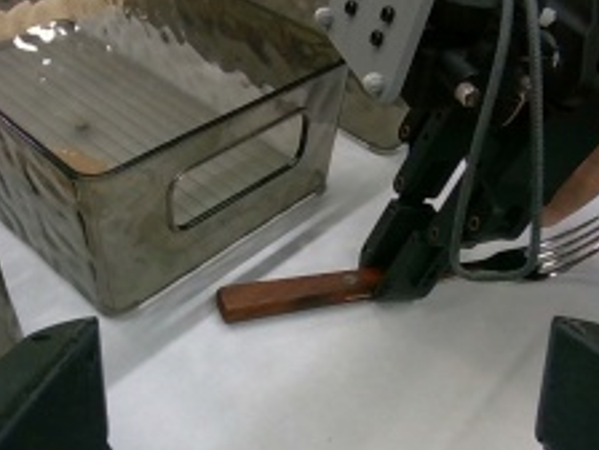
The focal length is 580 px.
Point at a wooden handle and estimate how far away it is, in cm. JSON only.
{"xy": [255, 301], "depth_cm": 25.7}
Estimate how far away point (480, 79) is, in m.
0.175
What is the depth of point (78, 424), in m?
0.085
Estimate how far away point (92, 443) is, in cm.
9.1
